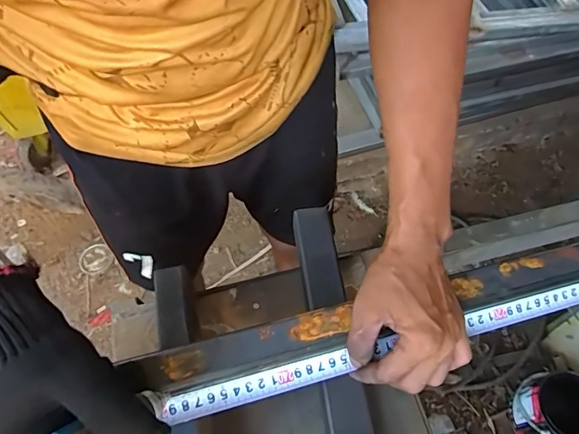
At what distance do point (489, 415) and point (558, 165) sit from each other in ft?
3.24

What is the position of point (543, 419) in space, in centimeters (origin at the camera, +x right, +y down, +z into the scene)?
(58.1, 46.3, 90.5)

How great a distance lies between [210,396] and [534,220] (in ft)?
1.46

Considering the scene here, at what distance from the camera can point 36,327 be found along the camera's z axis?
0.28 meters

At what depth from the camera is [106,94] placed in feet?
1.24

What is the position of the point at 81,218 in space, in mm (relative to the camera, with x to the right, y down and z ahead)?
(-689, 8, 1514)

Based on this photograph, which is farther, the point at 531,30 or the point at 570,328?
the point at 531,30

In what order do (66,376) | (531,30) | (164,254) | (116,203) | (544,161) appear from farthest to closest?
(544,161)
(531,30)
(164,254)
(116,203)
(66,376)

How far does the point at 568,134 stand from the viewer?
1.54 m

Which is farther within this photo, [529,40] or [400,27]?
[529,40]

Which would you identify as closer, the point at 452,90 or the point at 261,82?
the point at 452,90

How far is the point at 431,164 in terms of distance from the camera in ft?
1.08

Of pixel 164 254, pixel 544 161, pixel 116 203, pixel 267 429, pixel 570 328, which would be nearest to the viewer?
pixel 267 429

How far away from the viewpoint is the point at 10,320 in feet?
0.91

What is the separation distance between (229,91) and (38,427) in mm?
313

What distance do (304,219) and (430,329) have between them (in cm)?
21.8

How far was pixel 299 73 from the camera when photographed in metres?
0.46

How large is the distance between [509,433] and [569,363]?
26.9 cm

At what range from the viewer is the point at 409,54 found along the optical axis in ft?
1.03

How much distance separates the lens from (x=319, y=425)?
40.3cm

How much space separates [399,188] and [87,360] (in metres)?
0.25

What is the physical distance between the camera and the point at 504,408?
105.6 centimetres

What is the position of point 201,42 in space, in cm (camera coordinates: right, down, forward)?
(-6.4, -13.0, 33.3)
